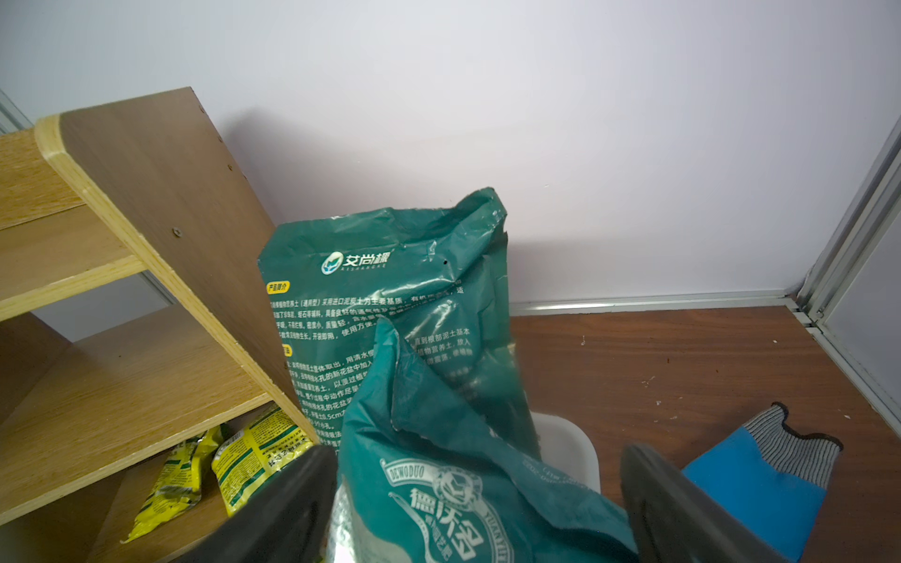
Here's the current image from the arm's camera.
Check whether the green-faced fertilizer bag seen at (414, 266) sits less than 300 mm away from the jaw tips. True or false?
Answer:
true
